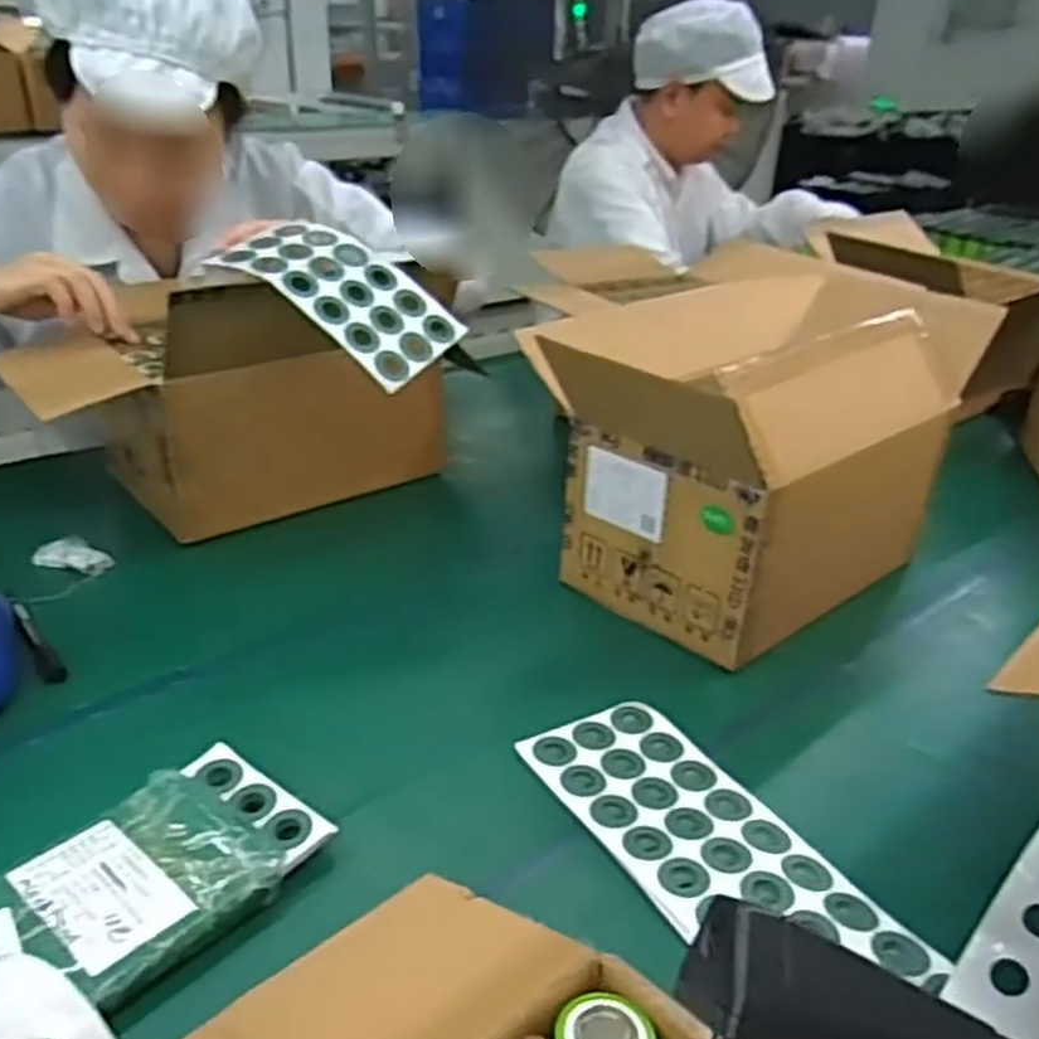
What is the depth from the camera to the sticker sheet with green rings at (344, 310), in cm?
82.7
